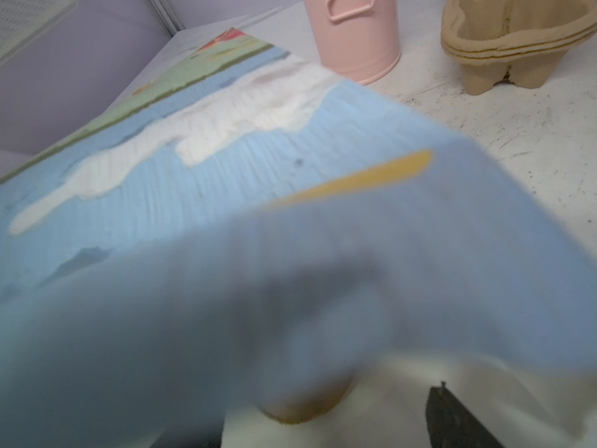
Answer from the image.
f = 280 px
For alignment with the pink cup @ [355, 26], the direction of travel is right.
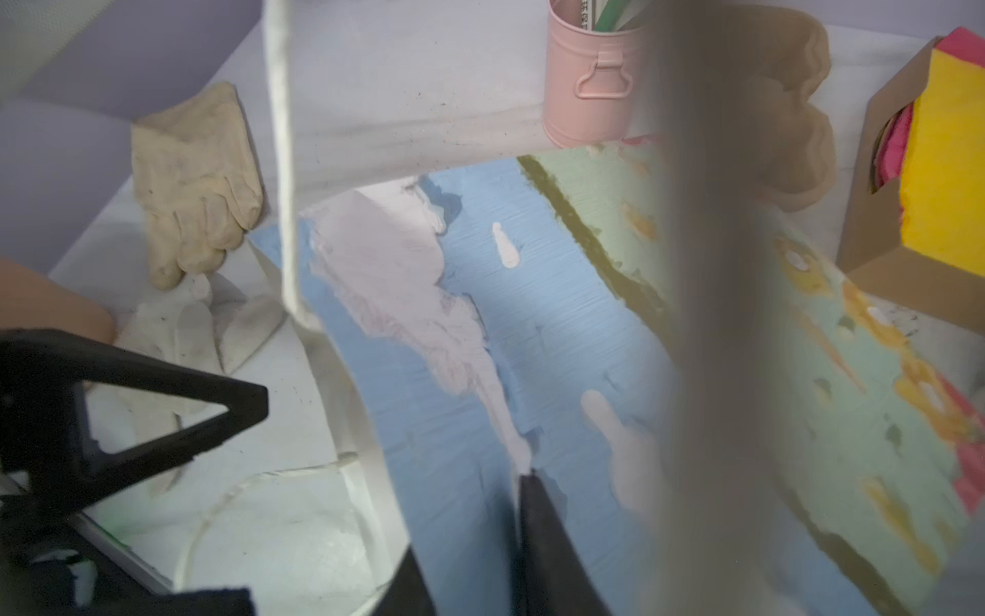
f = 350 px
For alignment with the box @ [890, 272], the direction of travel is right.
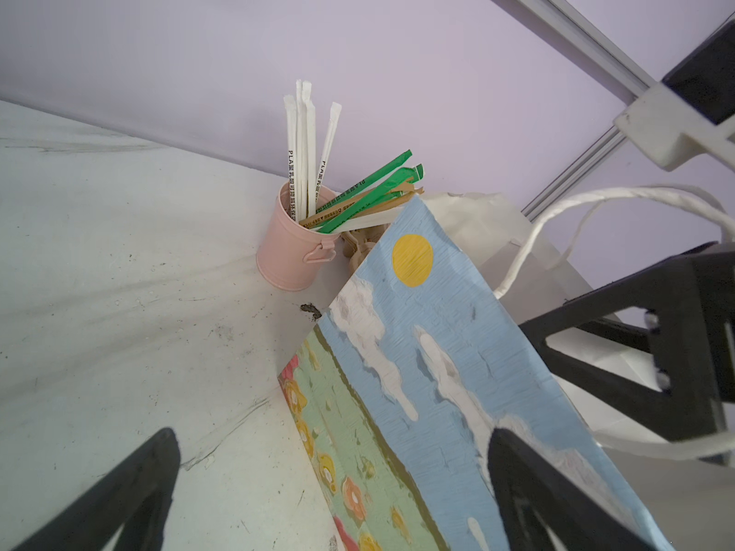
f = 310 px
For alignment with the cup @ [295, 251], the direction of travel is left.
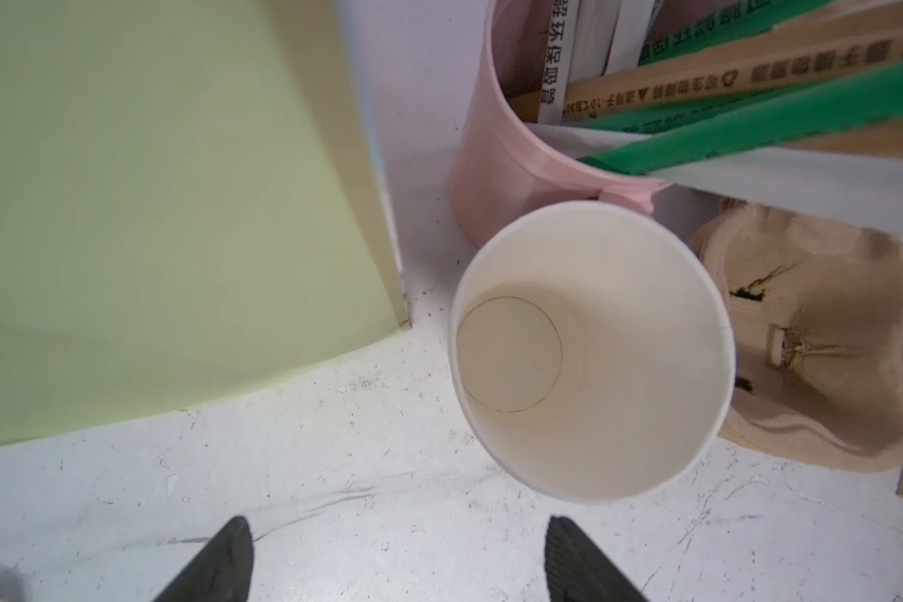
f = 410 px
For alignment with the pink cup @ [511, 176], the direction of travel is right.
